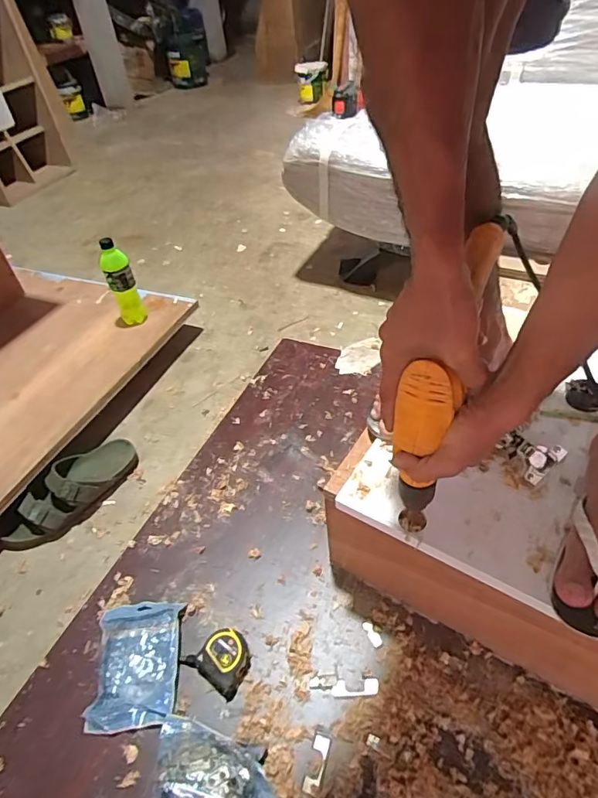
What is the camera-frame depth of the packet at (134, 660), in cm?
70.6
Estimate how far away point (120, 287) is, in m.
1.131
